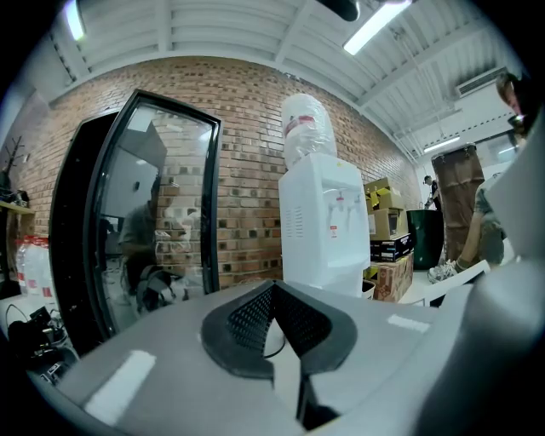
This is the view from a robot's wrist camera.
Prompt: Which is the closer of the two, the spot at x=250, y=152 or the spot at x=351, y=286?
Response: spot at x=351, y=286

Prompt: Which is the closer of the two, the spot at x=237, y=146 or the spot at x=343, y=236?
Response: spot at x=343, y=236

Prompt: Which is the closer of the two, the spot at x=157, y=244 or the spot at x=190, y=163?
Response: spot at x=157, y=244

